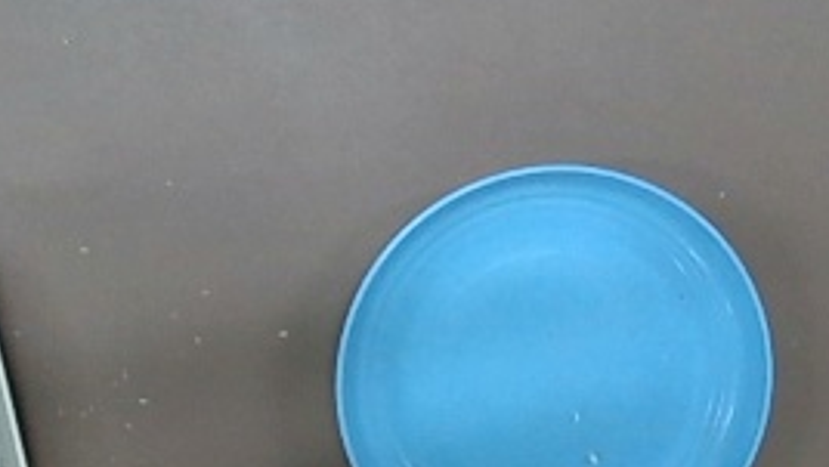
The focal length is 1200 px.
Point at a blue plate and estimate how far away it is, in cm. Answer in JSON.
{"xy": [552, 369], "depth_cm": 55.7}
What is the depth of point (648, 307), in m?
0.551
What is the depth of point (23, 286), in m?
0.544
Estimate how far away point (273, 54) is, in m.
0.531
